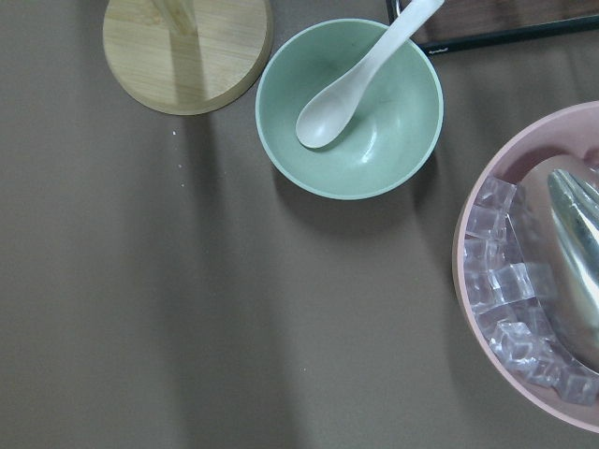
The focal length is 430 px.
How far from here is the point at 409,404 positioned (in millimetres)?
343

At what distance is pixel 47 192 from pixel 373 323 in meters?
0.301

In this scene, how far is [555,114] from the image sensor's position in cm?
26.6

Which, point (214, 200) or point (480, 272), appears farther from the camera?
point (214, 200)

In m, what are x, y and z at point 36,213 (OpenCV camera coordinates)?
(-0.229, -0.008, 0.375)

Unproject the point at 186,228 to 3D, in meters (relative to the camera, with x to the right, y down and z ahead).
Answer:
(-0.097, 0.005, 0.367)

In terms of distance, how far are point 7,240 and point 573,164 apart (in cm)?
44.9

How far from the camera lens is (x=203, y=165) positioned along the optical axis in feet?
1.221

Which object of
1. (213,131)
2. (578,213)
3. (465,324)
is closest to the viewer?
(578,213)

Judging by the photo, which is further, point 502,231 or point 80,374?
point 80,374

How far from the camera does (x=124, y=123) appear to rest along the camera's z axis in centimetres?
38.0

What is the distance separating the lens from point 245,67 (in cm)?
37.0

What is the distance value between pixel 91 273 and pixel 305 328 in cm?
18.7

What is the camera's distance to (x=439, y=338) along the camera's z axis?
347mm

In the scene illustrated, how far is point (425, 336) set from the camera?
34.8 centimetres

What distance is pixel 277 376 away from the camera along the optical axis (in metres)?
0.350

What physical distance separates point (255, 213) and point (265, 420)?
168mm

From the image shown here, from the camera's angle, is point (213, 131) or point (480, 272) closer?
point (480, 272)

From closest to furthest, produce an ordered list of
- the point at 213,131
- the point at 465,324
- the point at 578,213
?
the point at 578,213 < the point at 465,324 < the point at 213,131

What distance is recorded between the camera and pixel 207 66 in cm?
37.2

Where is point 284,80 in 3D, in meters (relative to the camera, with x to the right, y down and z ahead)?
(-0.013, -0.111, 0.338)

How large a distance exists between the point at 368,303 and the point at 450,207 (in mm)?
105

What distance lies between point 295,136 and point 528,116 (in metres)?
0.196
